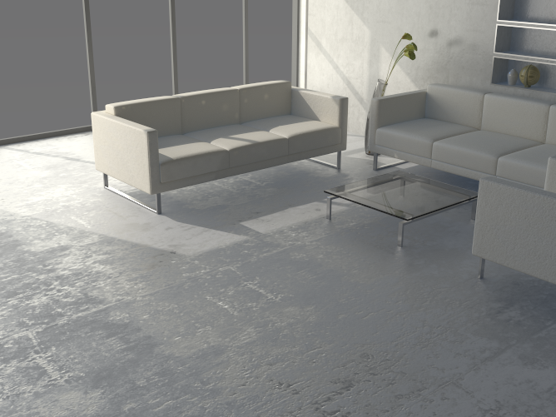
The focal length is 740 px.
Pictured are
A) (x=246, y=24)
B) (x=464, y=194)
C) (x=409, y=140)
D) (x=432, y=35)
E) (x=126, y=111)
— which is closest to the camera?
(x=464, y=194)

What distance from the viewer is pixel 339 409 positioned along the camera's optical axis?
2934mm

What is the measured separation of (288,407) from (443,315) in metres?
1.11

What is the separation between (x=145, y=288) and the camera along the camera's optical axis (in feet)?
13.0

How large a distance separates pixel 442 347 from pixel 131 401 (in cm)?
142

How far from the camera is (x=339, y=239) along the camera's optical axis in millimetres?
4660

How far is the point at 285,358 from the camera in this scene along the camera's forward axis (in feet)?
10.8

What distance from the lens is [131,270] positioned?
165 inches

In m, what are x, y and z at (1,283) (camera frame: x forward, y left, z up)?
(4.02, 1.51, -0.41)

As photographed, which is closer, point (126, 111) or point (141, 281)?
point (141, 281)

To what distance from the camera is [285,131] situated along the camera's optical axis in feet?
18.9

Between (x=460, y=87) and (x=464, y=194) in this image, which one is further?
(x=460, y=87)

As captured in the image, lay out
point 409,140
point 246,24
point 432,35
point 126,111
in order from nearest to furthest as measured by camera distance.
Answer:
point 126,111, point 409,140, point 432,35, point 246,24

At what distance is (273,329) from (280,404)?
62 cm

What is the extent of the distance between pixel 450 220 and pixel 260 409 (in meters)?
2.52

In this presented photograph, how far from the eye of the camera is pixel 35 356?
330 centimetres

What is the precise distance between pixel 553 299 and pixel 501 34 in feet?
9.23

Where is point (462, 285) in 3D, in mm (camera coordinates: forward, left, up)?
(4023, -1004, -422)

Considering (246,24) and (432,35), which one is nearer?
(432,35)

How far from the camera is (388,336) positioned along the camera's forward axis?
349cm

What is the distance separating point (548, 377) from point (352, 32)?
15.1 feet

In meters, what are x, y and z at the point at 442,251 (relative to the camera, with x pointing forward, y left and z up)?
(4.48, -1.00, -0.26)

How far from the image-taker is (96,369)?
320 centimetres
